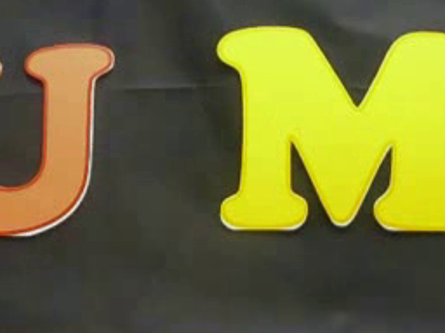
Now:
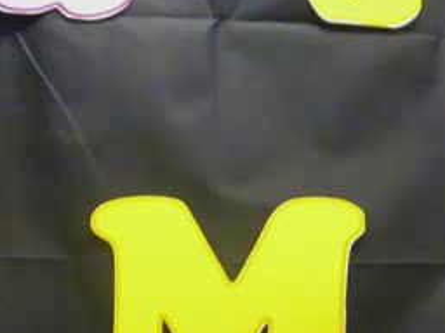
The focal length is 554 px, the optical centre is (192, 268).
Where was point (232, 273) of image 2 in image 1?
[356, 98]
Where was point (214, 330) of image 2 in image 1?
[341, 152]
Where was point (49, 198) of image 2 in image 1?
[172, 32]
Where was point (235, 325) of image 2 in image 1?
[361, 148]
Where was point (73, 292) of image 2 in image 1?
[201, 118]
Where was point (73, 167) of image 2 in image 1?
[196, 3]
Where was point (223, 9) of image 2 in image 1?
out of view
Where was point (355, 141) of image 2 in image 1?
out of view
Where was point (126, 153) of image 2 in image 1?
out of view
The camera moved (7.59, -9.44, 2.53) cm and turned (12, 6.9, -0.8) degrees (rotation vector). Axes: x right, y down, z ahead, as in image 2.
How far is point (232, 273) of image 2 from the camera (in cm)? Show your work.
Same point in image 1: (356, 98)
Lens distortion: too large to triangulate
Depth: about 64.5 cm
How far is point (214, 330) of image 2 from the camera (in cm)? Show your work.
Same point in image 1: (341, 152)
Lens distortion: too large to triangulate
Depth: about 64.1 cm
